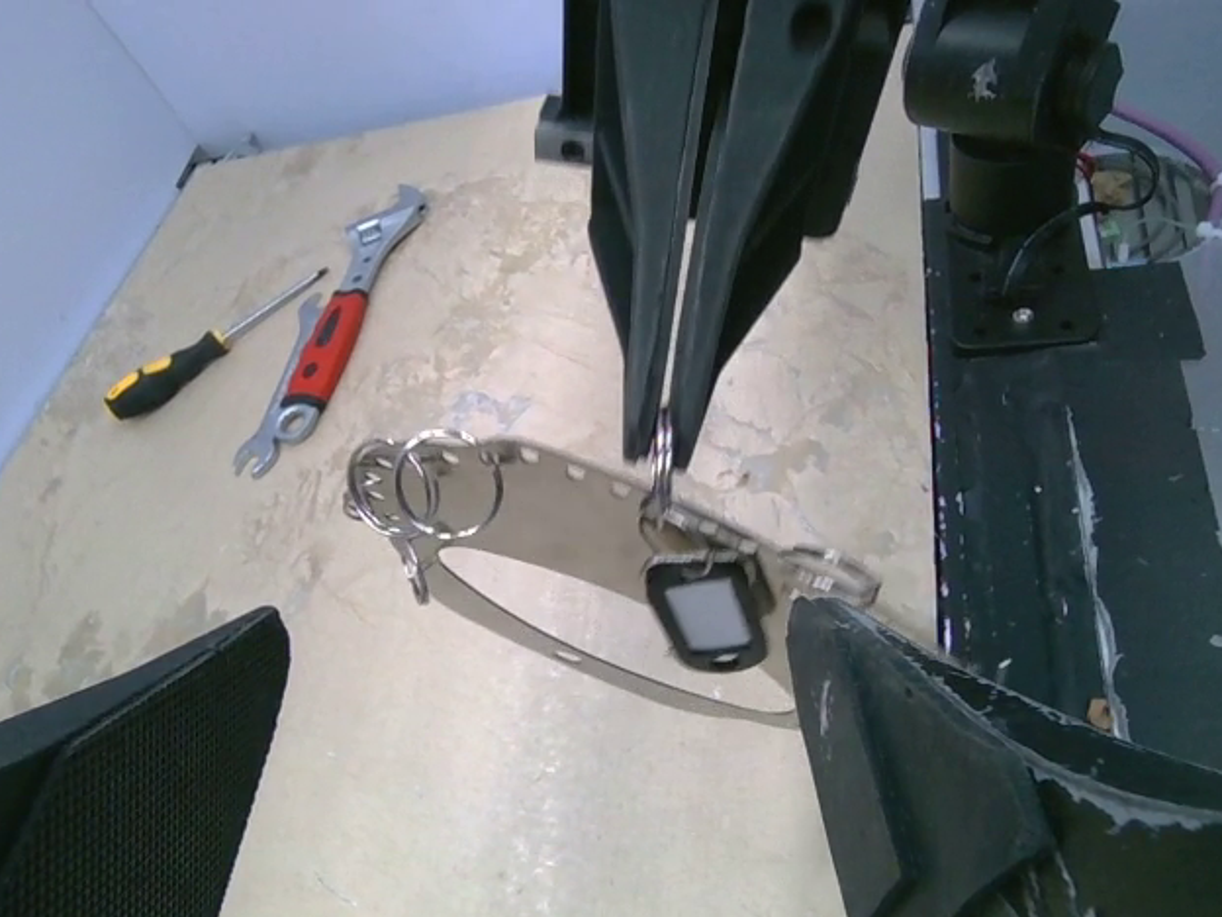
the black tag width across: 20 millimetres
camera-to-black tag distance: 167 millimetres
